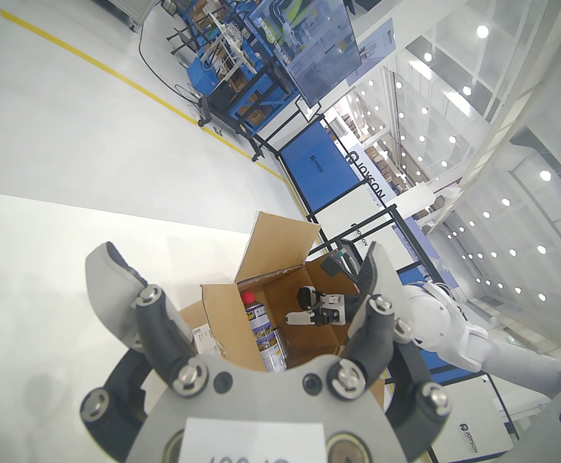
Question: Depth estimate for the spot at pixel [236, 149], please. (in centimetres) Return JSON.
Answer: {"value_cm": 278.8}

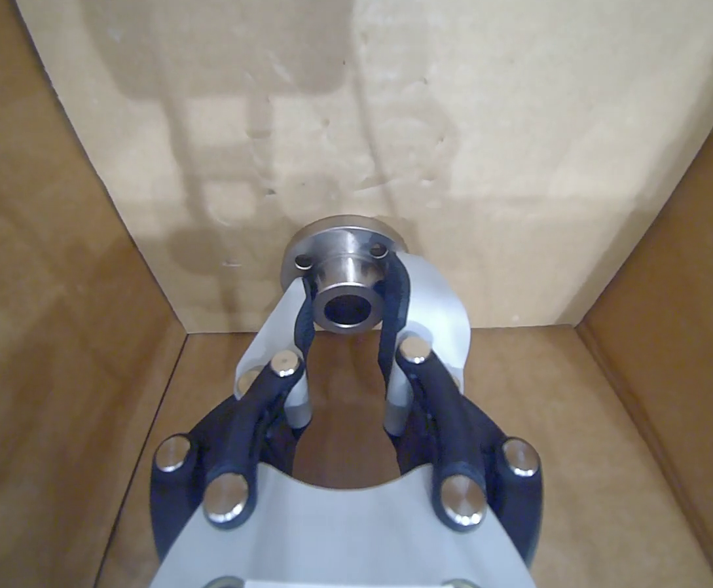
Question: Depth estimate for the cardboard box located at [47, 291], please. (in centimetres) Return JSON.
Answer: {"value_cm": 9.1}

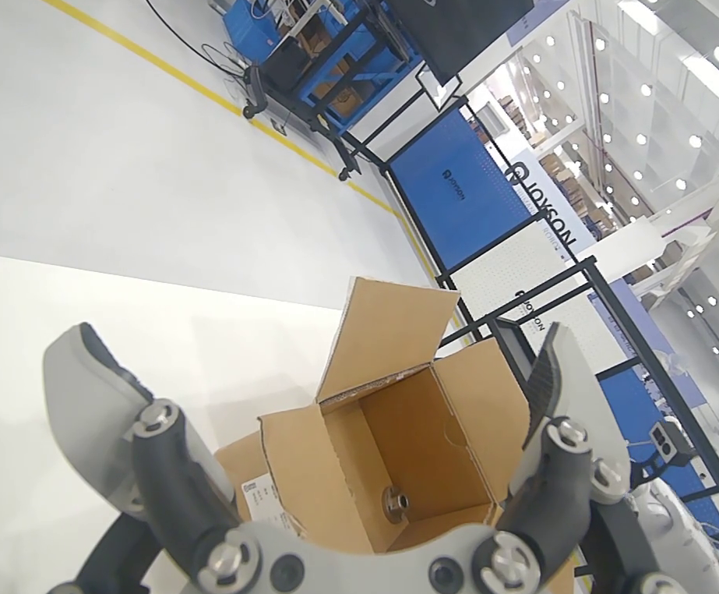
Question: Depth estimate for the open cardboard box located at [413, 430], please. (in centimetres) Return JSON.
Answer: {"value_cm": 60.0}

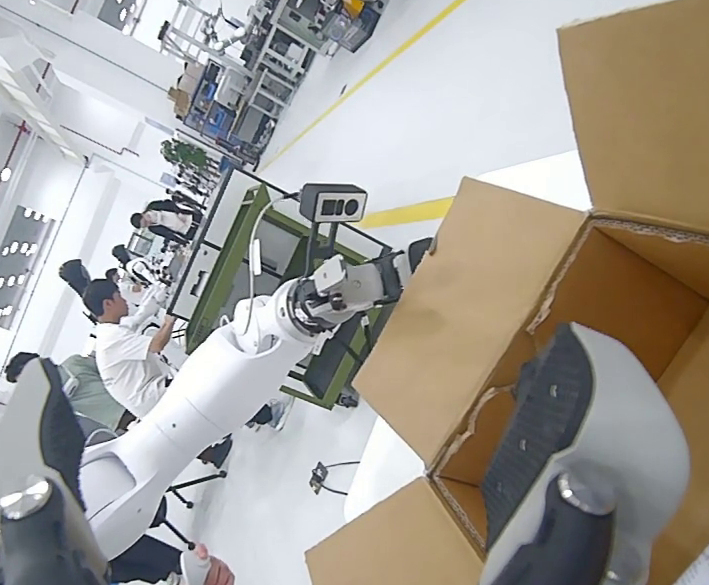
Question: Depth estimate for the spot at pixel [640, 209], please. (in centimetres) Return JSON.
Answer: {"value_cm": 29.6}

